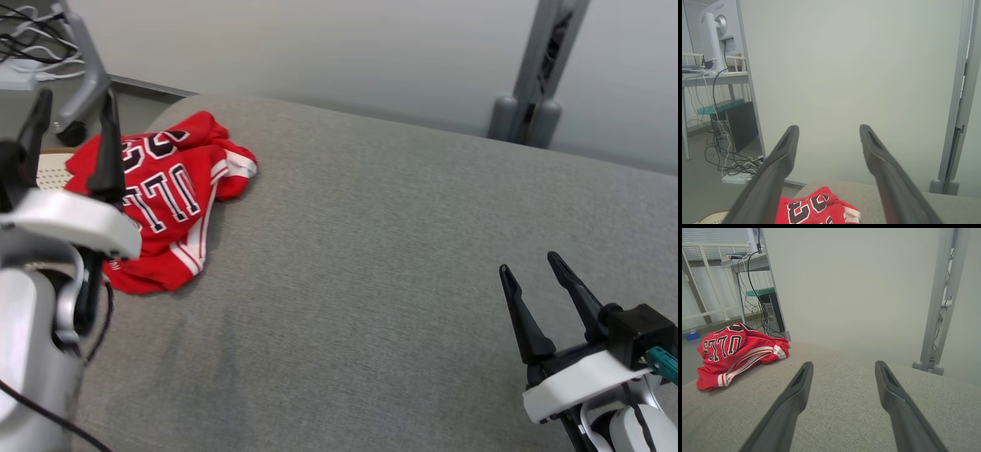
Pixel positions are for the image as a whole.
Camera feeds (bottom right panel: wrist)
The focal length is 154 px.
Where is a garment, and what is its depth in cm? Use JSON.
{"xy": [732, 352], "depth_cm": 35.5}
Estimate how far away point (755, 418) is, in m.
0.265
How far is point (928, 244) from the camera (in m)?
0.459
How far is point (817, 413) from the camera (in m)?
0.260
